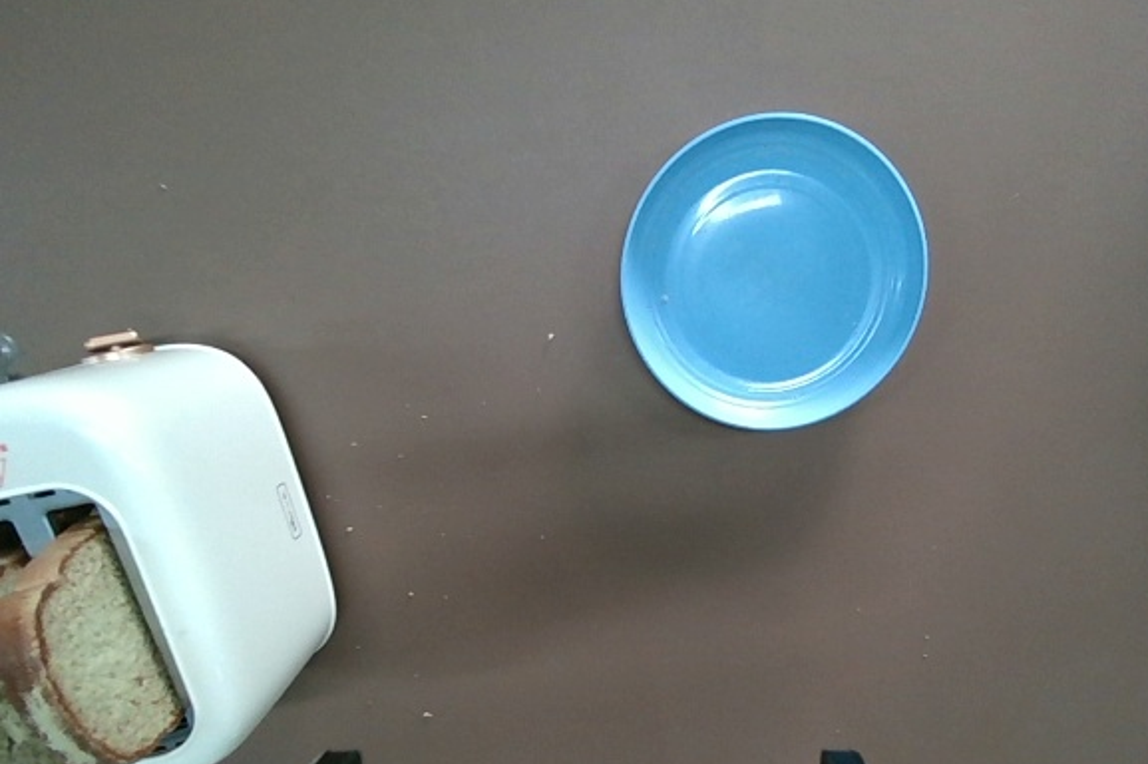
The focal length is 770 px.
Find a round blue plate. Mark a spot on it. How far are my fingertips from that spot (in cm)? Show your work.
Where the fingertips would meet: at (595, 763), depth ≈ 16.4 cm
Round blue plate: at (776, 249), depth ≈ 50.6 cm
Forward = object depth − fingertip depth = 50.6 − 16.4 = 34.2 cm
Right of the fingertips ≈ 9.8 cm
Down from the fingertips ≈ -20.8 cm
Total distance = √(forward² + right² + down²) = √(34.2² + 9.8² + (-20.8)²) = 41.2 cm
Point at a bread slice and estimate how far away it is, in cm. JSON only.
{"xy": [82, 667], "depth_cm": 34.5}
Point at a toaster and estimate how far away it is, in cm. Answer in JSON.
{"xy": [162, 438], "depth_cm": 38.9}
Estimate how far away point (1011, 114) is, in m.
0.495
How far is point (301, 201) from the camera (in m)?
0.489
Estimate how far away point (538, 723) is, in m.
0.600
